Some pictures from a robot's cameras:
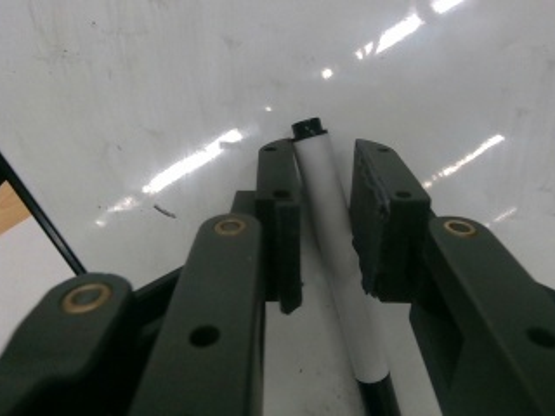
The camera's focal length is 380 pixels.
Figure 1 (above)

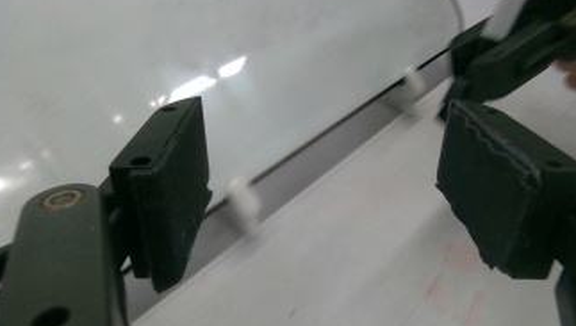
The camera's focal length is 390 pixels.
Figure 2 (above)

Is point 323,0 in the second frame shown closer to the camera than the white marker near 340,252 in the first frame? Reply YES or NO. NO
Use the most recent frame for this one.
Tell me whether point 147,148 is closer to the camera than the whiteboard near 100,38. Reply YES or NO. YES
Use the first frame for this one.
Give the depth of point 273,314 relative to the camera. 11.2 cm
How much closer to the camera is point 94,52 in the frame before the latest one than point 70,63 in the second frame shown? 7.8 cm
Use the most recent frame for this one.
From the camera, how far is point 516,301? 21.0 cm
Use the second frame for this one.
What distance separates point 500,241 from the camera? 8.3 cm
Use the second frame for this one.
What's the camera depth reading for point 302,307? 20.1 cm
